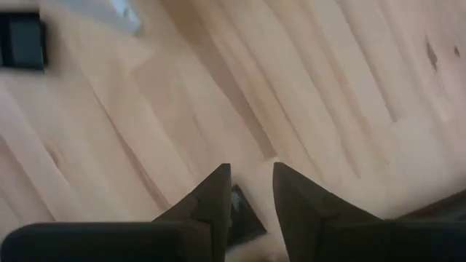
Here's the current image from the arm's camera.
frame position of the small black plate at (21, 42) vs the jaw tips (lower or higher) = higher
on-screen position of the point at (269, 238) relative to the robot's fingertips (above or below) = below
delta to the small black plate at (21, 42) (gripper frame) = 22.6 centimetres to the left; 5.8 centimetres up; 16.2 centimetres forward
